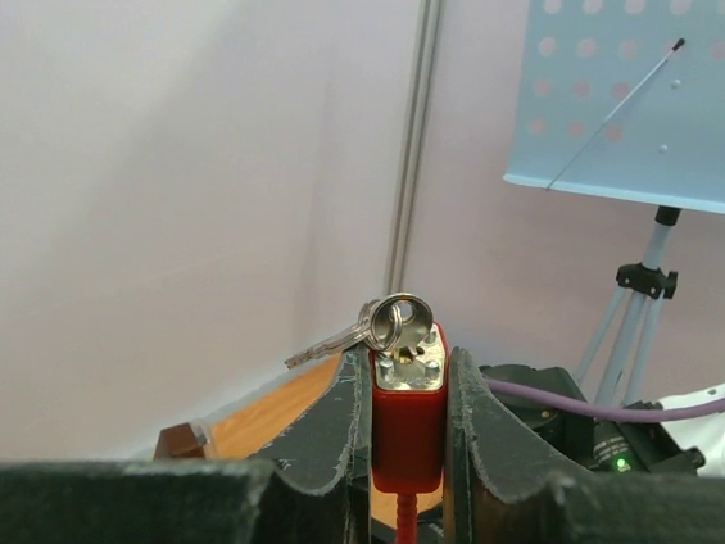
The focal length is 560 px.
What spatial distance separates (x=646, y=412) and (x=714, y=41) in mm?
392

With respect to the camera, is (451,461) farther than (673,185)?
No

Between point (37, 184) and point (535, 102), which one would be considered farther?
point (535, 102)

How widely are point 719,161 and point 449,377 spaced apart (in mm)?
546

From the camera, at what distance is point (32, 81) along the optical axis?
1.757 feet

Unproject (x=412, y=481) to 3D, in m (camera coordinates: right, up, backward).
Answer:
(0.011, -0.047, -0.123)

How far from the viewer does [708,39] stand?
51.1 centimetres

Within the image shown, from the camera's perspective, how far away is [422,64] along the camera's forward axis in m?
0.932

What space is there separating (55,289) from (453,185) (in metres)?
0.625

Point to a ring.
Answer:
(392, 325)

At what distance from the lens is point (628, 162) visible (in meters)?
0.572

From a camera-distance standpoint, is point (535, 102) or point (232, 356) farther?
point (232, 356)

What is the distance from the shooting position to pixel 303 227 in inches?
34.38

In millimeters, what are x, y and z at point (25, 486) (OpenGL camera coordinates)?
(-20, -13, -35)

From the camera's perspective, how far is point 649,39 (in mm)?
540

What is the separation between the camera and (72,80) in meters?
0.561

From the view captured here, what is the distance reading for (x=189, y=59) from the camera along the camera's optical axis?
643 mm
